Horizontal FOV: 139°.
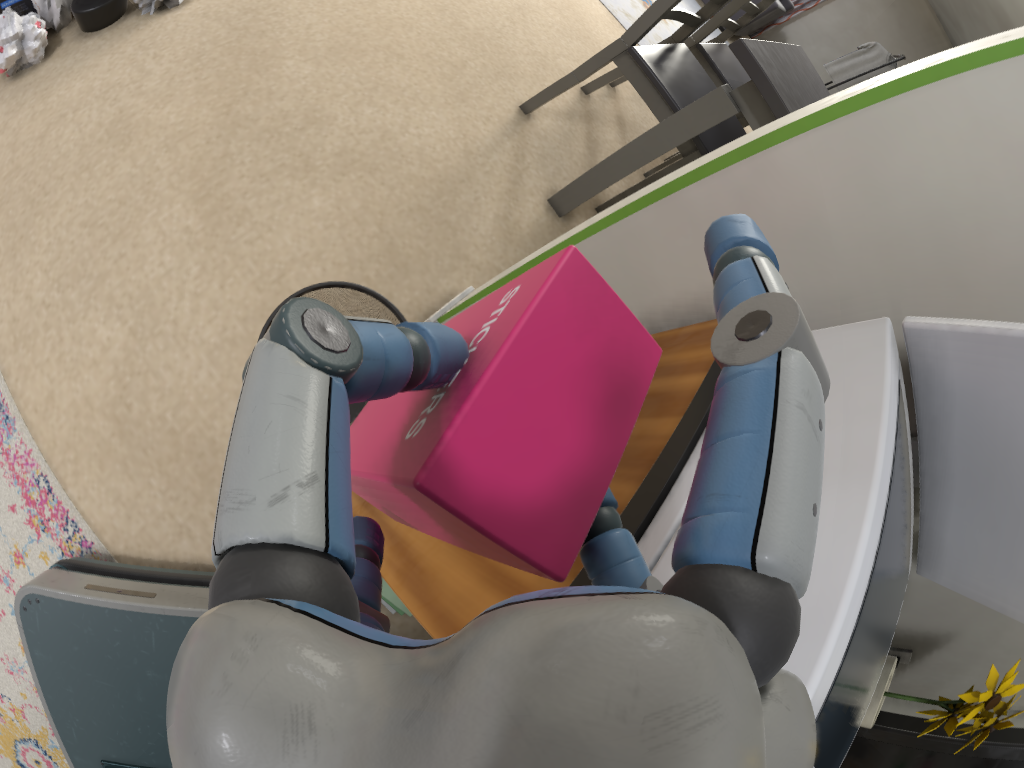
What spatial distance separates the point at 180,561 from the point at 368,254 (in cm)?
80.4

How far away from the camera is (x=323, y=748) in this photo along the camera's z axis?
2.6 cm

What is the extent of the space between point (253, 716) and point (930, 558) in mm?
573

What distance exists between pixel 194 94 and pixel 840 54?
5.988 m

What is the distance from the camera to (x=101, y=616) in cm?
35.5

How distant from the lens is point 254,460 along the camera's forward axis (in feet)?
0.176

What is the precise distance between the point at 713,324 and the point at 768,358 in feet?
1.281

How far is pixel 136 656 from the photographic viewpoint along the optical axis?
14.67 inches

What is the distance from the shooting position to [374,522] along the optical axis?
0.607ft

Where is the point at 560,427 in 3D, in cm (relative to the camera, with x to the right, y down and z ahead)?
(1.5, 1.3, 12.7)

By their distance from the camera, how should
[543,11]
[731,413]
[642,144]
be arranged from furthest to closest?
[543,11] → [642,144] → [731,413]

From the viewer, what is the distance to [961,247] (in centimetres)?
19.3

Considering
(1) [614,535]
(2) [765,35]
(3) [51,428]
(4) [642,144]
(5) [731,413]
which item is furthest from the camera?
(2) [765,35]

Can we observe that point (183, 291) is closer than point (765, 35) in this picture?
Yes

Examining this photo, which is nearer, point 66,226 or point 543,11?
point 66,226

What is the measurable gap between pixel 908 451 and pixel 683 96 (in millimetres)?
1102

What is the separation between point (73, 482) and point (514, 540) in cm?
99.7

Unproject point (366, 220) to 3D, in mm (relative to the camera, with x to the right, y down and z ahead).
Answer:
(-347, -390, 915)

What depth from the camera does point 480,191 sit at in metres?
1.090

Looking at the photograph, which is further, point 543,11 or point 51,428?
point 543,11

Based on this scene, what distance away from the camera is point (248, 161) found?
76.4 cm

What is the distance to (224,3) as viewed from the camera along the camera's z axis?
0.685m

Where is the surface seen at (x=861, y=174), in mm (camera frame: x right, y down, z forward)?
(288, -173, 232)
